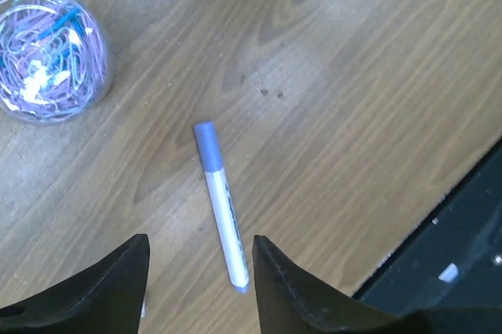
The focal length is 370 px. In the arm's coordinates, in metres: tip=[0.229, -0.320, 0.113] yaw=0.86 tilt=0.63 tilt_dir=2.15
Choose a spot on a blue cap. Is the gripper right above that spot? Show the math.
Blue cap: pixel (208, 144)
Going straight down, the gripper lands at: (176, 186)
Gap right in the image ~ 0.018 m
Gap up in the image ~ 0.028 m
Image right, in the arm's axes = (cos(yaw), sin(yaw)) = (cos(0.86), sin(0.86)) = (0.652, 0.758)
Image up, in the arm's axes = (-sin(yaw), cos(yaw)) = (-0.758, 0.652)
Move = gap right * image right + gap up * image up = 0.018 * (0.652, 0.758) + 0.028 * (-0.758, 0.652) = (-0.009, 0.032) m
Target = tip + move = (0.229, -0.320) + (-0.009, 0.032) = (0.220, -0.288) m
Length of the move = sqrt((-0.009)**2 + 0.032**2) = 0.033 m
Lined up (within 0.02 m)? 0.033 >= 0.02, so no
